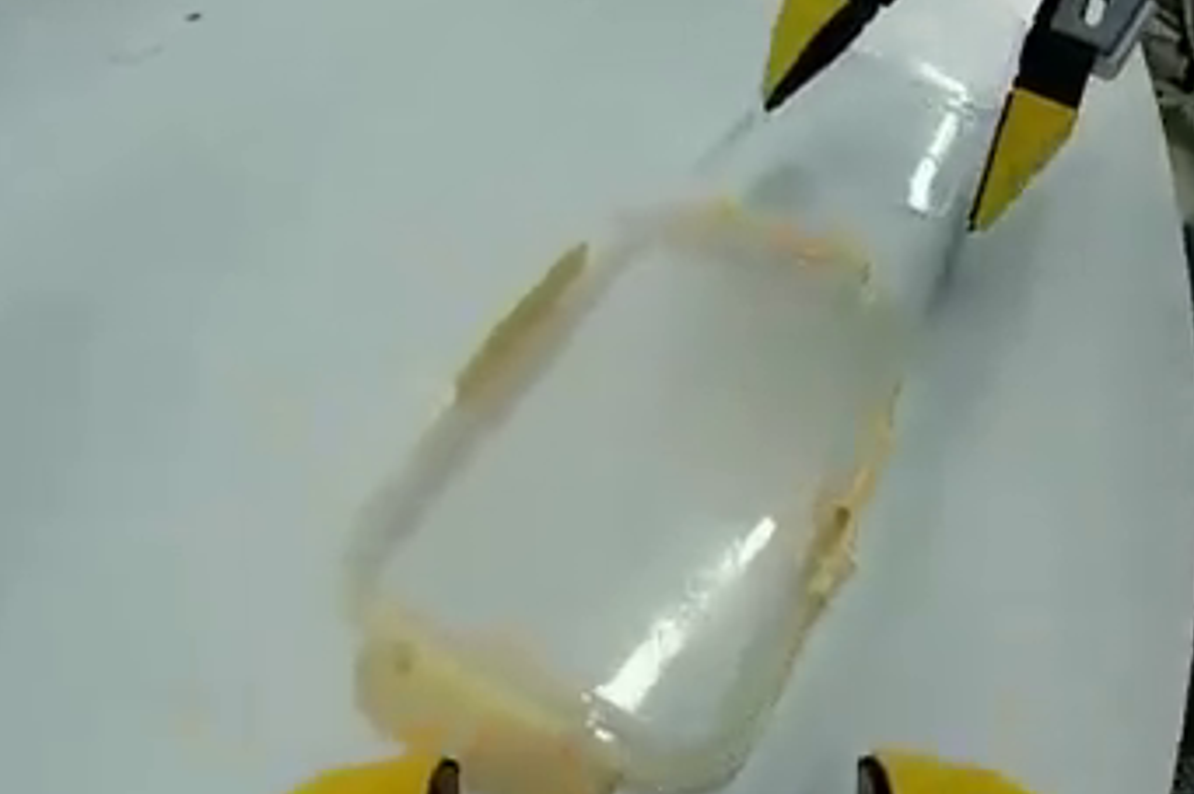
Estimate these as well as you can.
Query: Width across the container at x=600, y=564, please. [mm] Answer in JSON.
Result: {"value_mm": 117}
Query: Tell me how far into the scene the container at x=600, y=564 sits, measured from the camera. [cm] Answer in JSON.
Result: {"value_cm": 17.9}
